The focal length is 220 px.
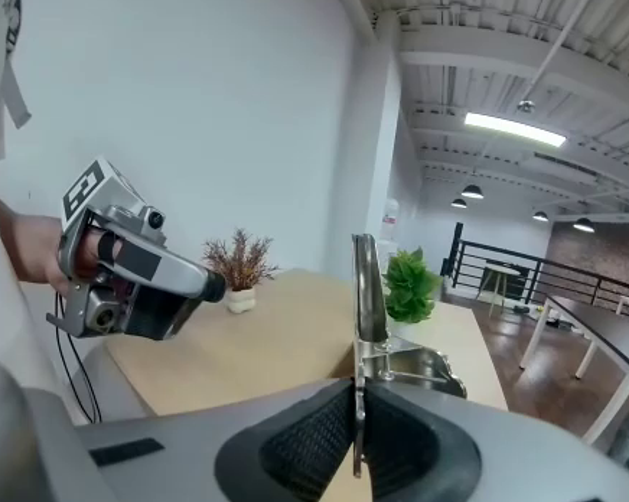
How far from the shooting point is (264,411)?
6.9 cm

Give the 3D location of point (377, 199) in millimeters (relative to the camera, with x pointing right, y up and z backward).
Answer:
(497, 423, -1699)

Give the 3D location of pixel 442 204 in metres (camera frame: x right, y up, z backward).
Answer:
(3.074, 1.217, -4.720)

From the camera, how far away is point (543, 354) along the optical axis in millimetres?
1430

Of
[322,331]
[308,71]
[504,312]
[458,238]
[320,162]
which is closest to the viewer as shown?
[322,331]

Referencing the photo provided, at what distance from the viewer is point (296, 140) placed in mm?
1120

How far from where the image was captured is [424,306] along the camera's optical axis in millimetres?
510

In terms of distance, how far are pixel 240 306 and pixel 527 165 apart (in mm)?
4860

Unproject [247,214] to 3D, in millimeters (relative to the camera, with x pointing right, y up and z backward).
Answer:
(-292, 160, -954)

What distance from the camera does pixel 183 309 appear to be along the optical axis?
0.587 feet

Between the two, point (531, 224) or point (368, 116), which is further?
point (531, 224)

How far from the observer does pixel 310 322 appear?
69.7 cm

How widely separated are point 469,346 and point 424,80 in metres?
3.01

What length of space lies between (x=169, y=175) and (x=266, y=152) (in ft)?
1.49

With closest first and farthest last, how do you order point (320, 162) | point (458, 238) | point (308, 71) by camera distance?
point (308, 71), point (320, 162), point (458, 238)

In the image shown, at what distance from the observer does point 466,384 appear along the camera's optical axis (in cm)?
39.3

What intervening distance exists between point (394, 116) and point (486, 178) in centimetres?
428.6

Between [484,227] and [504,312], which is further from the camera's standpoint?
[484,227]

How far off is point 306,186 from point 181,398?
1.17 metres

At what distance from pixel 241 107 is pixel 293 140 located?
359 mm

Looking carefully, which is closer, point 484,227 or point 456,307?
point 456,307

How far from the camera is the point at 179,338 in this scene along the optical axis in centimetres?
55.0

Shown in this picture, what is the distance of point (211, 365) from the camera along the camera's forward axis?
0.46m
